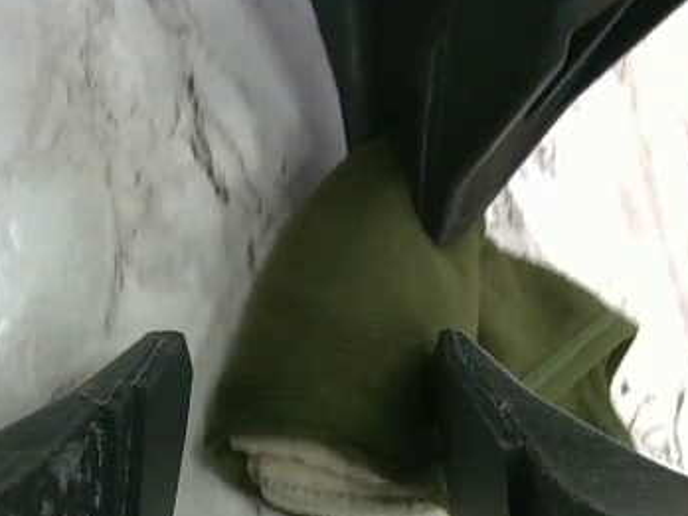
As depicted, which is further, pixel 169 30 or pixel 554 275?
pixel 554 275

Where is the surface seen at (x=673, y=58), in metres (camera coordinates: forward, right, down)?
(0.322, 0.138, -0.084)

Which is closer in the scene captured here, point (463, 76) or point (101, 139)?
point (463, 76)

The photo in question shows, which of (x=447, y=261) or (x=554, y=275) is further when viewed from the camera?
(x=554, y=275)

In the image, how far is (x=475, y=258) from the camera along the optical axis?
0.184 meters

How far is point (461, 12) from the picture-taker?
12.3 centimetres

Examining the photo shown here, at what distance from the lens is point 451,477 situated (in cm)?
12.5

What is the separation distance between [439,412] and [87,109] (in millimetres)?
94

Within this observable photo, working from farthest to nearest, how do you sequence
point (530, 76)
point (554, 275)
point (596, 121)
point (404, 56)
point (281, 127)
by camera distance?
point (596, 121), point (554, 275), point (281, 127), point (404, 56), point (530, 76)

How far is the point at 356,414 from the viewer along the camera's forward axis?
0.144 meters

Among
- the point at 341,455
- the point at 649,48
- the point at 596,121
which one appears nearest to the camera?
the point at 341,455

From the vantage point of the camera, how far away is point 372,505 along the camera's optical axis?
153mm

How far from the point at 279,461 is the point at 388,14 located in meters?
0.090

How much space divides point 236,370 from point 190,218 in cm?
3.7

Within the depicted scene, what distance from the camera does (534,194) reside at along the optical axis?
24.6 centimetres

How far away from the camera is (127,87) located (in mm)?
167

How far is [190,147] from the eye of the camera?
17.4 cm

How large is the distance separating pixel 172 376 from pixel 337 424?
0.032 meters

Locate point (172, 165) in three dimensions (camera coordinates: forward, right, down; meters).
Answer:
(0.170, -0.038, -0.020)

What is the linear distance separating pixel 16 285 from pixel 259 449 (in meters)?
0.056

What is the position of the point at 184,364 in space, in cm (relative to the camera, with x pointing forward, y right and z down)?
(13.9, -2.9, 1.9)

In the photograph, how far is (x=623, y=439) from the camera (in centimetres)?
23.3

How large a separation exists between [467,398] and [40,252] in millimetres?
89
